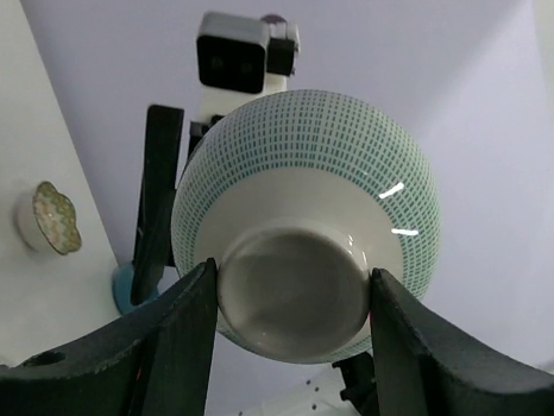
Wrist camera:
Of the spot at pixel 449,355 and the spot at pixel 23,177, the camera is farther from the spot at pixel 23,177.
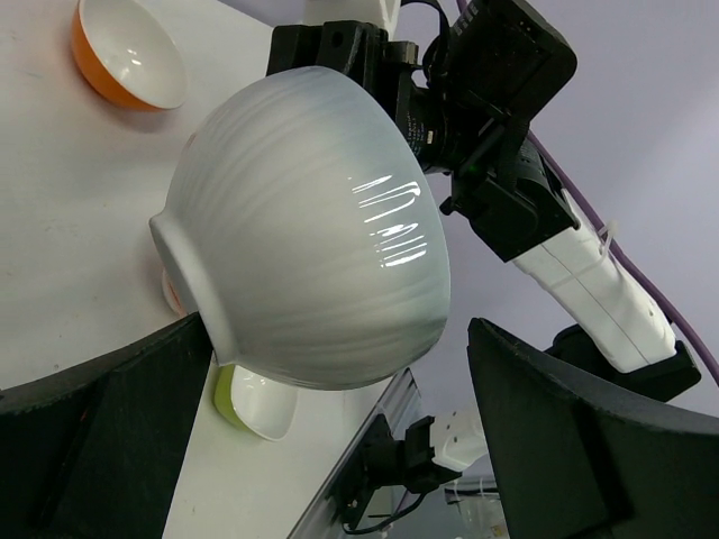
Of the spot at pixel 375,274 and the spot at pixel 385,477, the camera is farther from the spot at pixel 385,477.
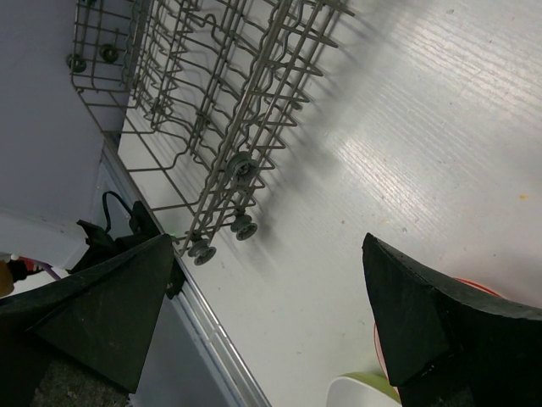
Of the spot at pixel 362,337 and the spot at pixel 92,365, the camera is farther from the spot at pixel 362,337.
